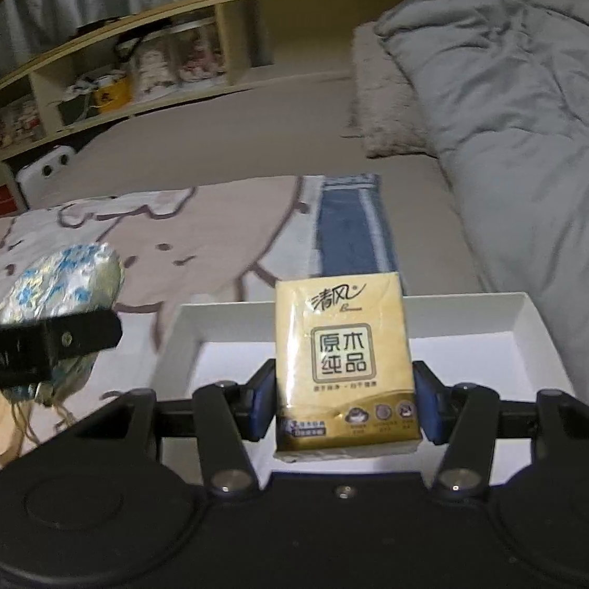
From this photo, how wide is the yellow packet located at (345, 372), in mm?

46

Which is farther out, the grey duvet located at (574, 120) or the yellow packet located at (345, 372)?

grey duvet

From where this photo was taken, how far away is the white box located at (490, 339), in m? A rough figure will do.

0.35

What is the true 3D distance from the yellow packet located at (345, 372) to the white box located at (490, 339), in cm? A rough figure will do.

26

